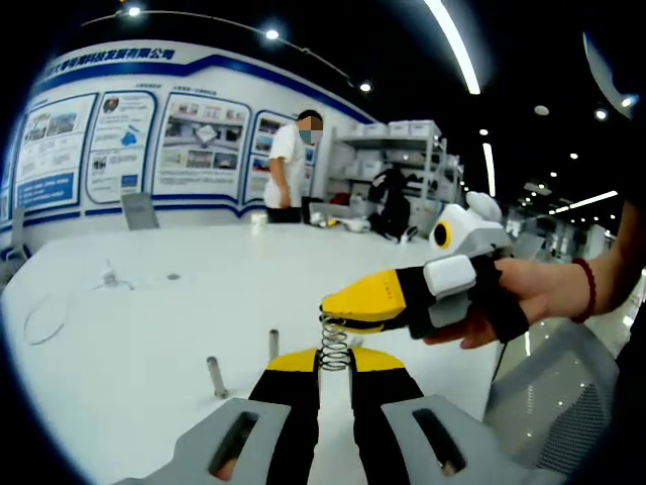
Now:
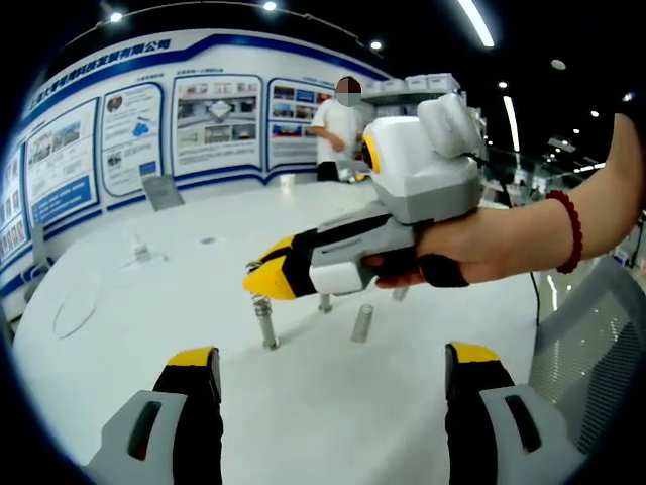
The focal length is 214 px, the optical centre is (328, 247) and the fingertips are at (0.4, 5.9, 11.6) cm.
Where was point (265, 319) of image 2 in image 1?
[214, 368]
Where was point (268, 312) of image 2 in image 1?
[217, 361]
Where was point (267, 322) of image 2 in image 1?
[216, 371]
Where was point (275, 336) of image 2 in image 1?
[224, 386]
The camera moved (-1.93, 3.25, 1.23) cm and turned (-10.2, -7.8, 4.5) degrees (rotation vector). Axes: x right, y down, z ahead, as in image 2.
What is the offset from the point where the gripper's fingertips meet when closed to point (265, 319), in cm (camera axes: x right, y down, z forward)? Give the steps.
Match in image 1: (214, 368)
Lens distortion: too large to triangulate
Depth by eye ≈ 18.2 cm
Right of the camera ≈ -5.7 cm
Down from the camera ≈ 6.6 cm
Offset = (right, down, depth) - fingertips = (-5.7, 6.6, 18.2) - (0.4, 5.9, 11.6) = (-6.1, 0.7, 6.6) cm
Between the fingers? no
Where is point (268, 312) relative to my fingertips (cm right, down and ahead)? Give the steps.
Match in image 1: (217, 361)
Lens distortion: too large to triangulate
Depth by eye ≈ 18.1 cm
Right of the camera ≈ -5.4 cm
Down from the camera ≈ 5.9 cm
Offset = (right, down, depth) - fingertips = (-5.4, 5.9, 18.1) - (0.4, 5.9, 11.6) = (-5.8, 0.0, 6.5) cm
Between the fingers? no
